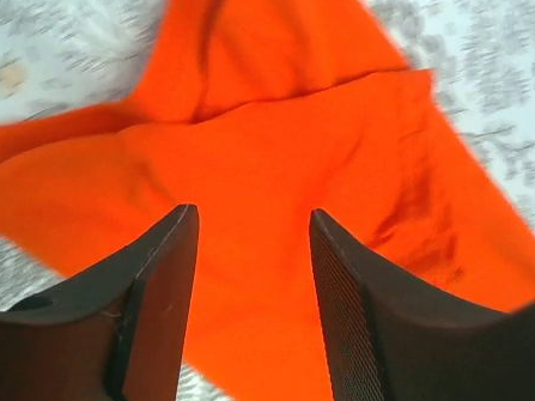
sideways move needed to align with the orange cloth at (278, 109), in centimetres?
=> right 1.4
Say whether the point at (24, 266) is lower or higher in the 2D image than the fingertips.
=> lower
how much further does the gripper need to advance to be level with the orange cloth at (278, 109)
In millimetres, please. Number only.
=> 106
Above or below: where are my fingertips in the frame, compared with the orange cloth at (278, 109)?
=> below
